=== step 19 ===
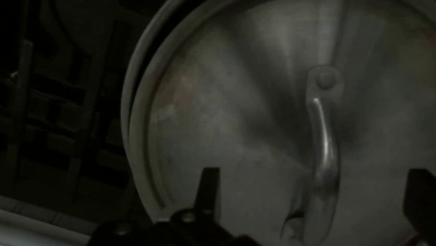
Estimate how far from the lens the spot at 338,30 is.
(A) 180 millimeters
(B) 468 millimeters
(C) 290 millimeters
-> A
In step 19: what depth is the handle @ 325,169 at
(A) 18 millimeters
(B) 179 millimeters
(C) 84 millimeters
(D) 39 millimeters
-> B
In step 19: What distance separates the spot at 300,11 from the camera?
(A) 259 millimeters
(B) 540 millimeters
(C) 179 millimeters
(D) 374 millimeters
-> C
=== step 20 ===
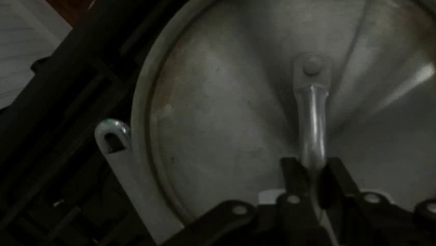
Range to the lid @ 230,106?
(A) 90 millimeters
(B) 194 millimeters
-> B
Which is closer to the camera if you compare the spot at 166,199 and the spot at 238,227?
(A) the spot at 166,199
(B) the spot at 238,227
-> B
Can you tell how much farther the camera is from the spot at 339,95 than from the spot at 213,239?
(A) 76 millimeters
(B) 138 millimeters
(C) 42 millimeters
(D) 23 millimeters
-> A
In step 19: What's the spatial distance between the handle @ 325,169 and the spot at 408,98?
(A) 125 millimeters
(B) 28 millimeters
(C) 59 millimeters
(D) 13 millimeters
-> C
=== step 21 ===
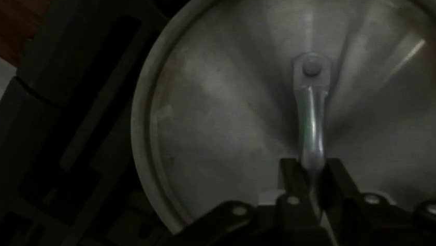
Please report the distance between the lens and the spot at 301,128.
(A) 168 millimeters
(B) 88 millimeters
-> A
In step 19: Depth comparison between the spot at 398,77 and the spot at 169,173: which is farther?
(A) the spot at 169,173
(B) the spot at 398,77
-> A
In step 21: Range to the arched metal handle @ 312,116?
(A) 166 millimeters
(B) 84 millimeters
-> A
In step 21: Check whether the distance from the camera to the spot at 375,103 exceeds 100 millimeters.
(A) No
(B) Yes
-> B
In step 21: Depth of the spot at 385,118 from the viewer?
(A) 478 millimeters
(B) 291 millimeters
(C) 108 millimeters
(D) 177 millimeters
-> D
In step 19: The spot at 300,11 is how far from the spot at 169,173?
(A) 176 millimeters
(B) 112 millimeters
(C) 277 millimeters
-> B
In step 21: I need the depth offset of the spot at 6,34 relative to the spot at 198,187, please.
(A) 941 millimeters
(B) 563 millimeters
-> A
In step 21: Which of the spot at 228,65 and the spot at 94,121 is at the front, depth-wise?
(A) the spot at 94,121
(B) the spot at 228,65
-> B
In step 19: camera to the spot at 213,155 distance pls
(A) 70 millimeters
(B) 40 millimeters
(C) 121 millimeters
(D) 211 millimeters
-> D
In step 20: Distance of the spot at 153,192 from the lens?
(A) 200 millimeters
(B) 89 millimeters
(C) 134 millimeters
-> A
